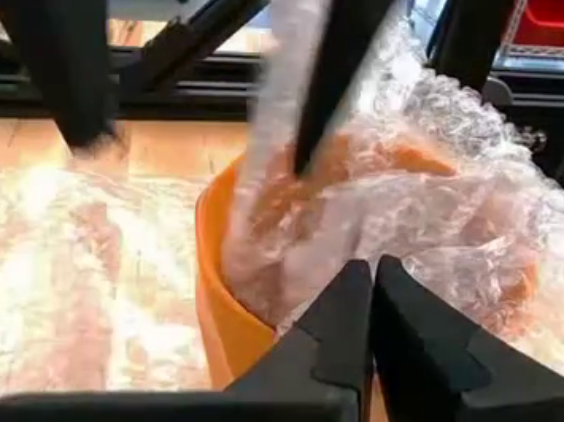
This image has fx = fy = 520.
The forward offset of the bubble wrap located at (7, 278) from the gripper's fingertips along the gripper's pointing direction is 3.8 in.
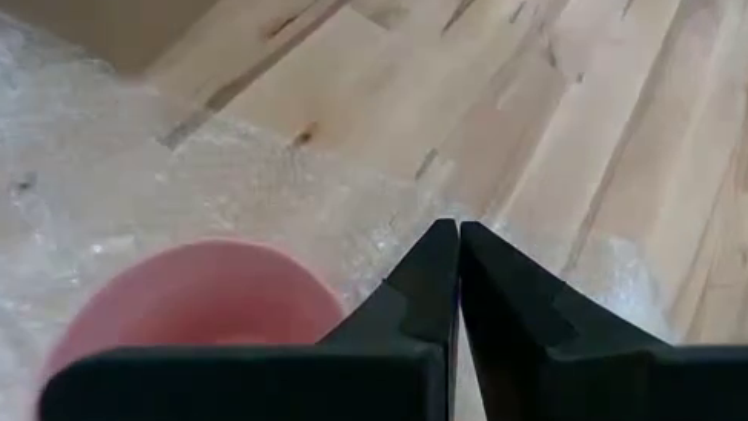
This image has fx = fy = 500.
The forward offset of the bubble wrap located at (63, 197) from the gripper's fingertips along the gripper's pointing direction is 5.5 in.
